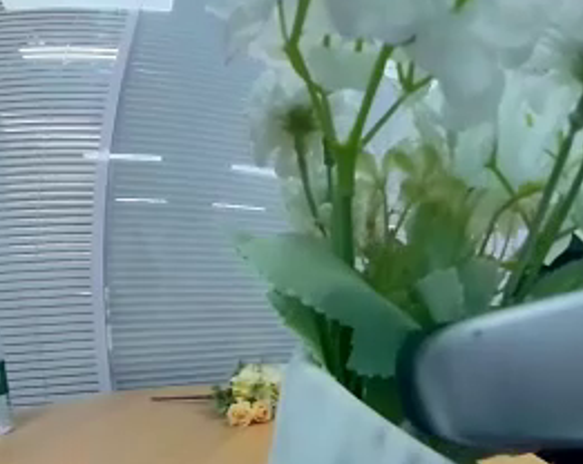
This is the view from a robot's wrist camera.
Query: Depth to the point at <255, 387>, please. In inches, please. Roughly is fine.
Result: Maybe 22 inches.
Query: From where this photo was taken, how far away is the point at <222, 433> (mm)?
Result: Its depth is about 459 millimeters.
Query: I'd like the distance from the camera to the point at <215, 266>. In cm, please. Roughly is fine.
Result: 97 centimeters.
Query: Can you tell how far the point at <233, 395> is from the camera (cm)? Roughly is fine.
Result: 54 centimeters or so.
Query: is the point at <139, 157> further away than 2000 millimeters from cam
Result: nope
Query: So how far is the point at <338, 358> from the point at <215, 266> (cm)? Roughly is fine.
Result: Around 92 centimeters.
